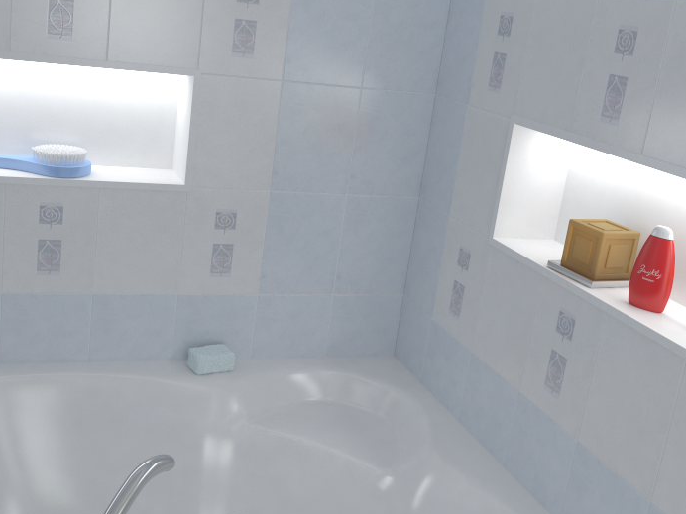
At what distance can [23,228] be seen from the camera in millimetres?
2423

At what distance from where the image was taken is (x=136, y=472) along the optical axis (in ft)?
5.66

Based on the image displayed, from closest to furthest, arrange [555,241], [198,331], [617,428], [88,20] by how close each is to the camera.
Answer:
[617,428]
[88,20]
[555,241]
[198,331]

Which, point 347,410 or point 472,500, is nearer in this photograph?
point 472,500

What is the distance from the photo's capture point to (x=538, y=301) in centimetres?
223

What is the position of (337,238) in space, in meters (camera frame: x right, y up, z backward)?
(-0.02, 0.06, -2.78)

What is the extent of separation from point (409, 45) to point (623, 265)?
0.97m

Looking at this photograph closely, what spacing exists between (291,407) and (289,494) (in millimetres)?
285

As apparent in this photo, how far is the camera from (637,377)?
1.89m

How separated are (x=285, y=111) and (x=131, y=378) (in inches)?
35.9

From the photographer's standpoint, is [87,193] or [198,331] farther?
[198,331]

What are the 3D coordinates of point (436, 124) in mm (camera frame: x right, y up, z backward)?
(290, 413, -2737)

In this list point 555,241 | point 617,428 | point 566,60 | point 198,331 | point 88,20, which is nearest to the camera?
point 617,428

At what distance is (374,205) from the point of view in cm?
279

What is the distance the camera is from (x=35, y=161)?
2.43m

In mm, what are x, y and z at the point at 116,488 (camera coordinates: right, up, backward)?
(-654, -670, -2531)

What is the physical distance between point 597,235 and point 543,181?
1.23 ft

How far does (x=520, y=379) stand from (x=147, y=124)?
1.32 meters

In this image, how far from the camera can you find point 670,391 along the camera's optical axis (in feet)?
5.92

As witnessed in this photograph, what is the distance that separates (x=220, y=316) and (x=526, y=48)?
1.20 metres

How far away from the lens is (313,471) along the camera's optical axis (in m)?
2.52

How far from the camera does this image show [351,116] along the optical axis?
2.67 metres

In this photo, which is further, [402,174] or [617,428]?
[402,174]
